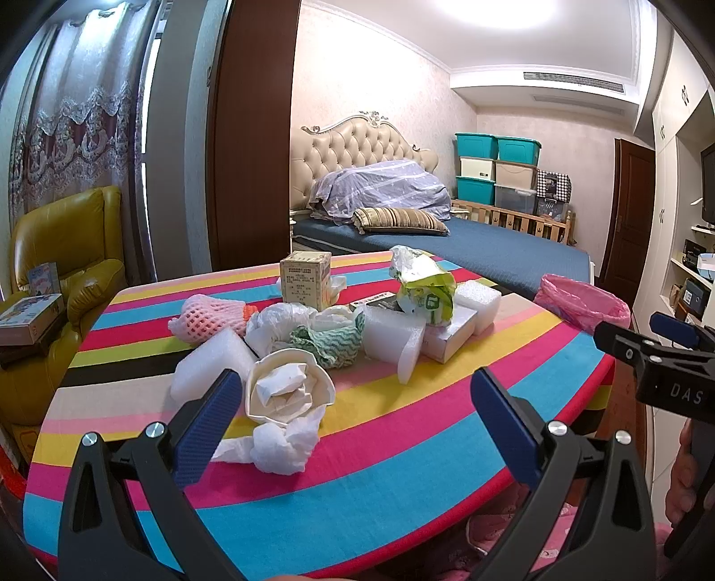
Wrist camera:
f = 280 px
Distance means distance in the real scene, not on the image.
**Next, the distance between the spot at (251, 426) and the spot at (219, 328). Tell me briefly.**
Somewhere around 0.134 metres.

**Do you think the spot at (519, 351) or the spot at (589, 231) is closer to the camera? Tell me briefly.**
The spot at (519, 351) is closer to the camera.

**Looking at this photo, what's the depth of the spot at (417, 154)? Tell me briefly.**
Around 2.807 metres.

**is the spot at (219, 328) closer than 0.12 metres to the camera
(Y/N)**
N

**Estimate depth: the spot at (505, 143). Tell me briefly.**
Its depth is about 2.776 metres.

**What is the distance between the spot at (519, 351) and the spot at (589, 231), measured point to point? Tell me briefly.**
Straight line: 4.087 metres.

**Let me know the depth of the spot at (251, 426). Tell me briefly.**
Roughly 0.212 metres from the viewpoint.

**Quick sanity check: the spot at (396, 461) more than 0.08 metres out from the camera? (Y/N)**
Y

